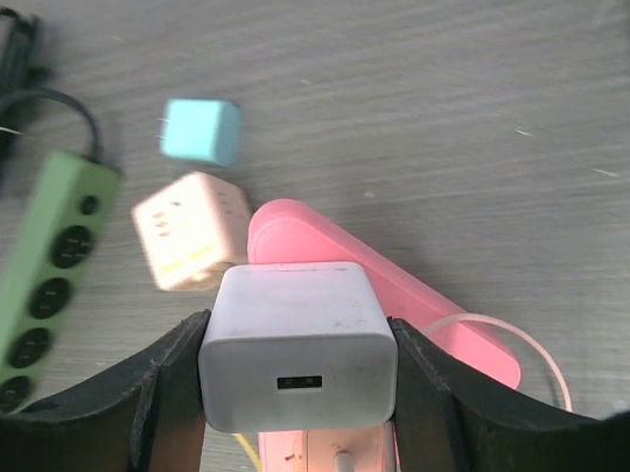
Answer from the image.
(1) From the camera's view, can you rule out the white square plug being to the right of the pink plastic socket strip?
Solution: yes
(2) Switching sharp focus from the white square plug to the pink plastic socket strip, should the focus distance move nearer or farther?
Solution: farther
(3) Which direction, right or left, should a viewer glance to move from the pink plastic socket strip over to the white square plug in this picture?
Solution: left
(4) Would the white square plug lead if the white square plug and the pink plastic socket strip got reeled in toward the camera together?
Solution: yes
